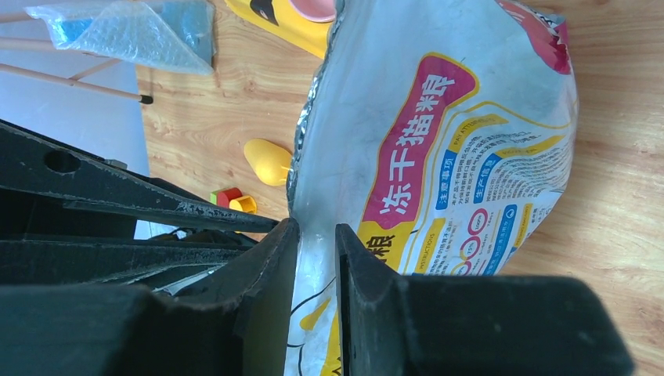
Operator: From where the camera is, is pixel x=207, y=283 the more distant one compared to pixel x=328, y=263? True or false?
Robot: False.
Operator: From where the camera is, is pixel x=620, y=24 the more distant one compared to pixel x=350, y=168? True or false?
Robot: True.
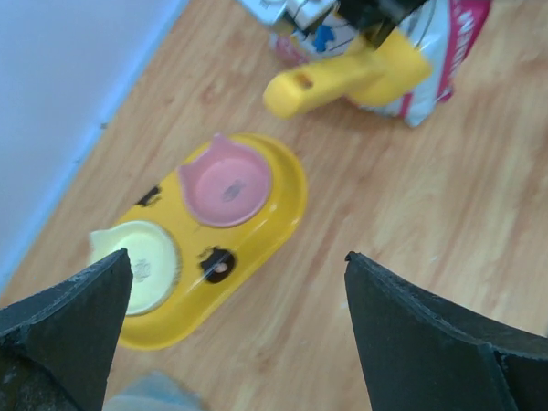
Operator: From where the camera is, is pixel x=369, y=112 the more distant one compared to pixel x=318, y=384? True or false?
Robot: True.
Operator: From where the camera is, is pixel x=435, y=22 the more distant one compared to pixel x=192, y=167? True or false?
Robot: False.
